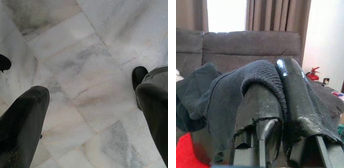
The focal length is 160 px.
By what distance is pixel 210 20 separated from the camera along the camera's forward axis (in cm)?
153.0

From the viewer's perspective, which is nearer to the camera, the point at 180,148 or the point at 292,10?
the point at 180,148

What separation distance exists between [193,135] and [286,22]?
1385 mm

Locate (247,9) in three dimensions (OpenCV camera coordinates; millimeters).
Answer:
(-111, -697, 1474)

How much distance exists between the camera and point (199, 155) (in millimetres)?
638

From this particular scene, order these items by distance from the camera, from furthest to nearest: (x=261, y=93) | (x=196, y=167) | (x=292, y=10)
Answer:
(x=292, y=10)
(x=196, y=167)
(x=261, y=93)

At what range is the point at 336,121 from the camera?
100.7 cm

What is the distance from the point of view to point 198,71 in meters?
0.50

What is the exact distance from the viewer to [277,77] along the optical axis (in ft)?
0.23

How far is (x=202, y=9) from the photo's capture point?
1451 millimetres

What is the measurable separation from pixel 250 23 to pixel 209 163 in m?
1.26

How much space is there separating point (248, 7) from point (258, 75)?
1.57 m

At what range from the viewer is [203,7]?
1444 mm

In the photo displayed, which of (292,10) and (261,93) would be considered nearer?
(261,93)

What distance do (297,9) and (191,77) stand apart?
140.3 centimetres

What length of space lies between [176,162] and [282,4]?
4.844 ft

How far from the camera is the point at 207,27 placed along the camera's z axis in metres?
1.50

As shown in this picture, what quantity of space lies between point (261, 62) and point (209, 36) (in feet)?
4.53

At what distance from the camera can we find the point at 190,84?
0.47 m

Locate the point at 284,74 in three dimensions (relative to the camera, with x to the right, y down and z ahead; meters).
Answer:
(0.011, -0.005, 0.075)

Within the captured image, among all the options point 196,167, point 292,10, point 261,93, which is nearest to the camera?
point 261,93

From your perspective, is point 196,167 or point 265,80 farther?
point 196,167

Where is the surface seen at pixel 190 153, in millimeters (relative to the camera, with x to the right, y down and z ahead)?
(-301, 302, 703)
